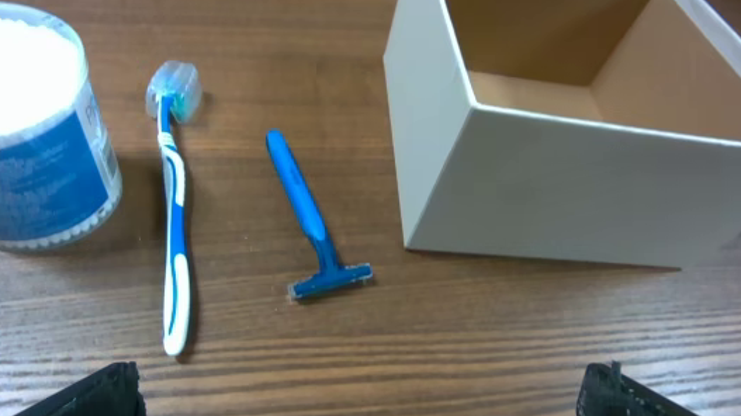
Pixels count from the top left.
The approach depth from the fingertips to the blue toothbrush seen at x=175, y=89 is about 213 millimetres.
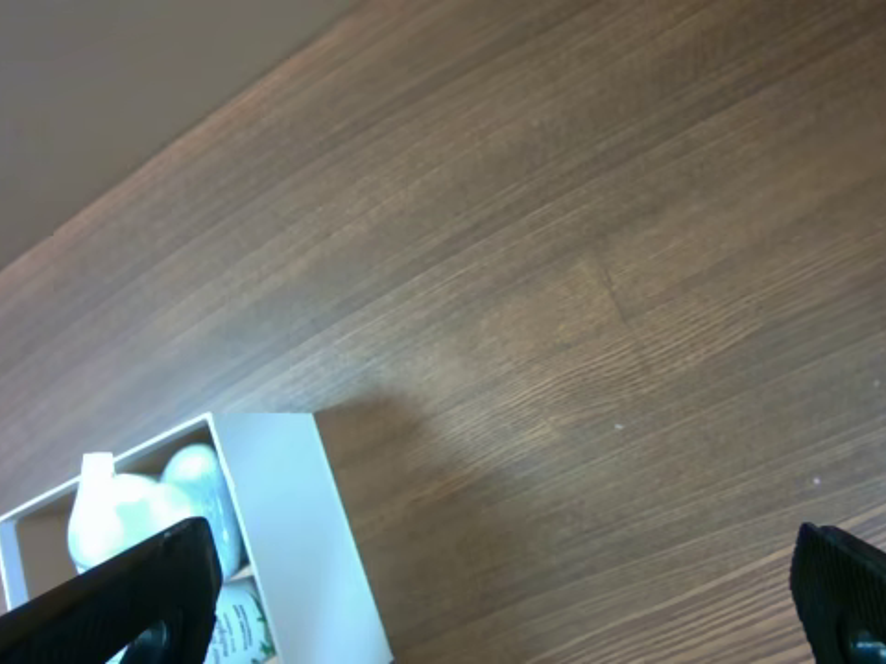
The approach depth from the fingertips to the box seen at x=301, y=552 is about 209 millimetres.
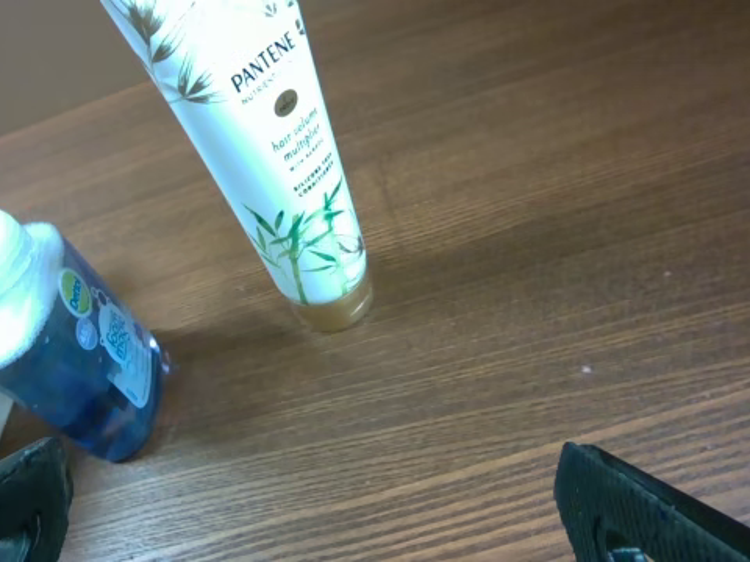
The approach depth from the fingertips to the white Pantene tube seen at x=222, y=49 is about 95 millimetres.
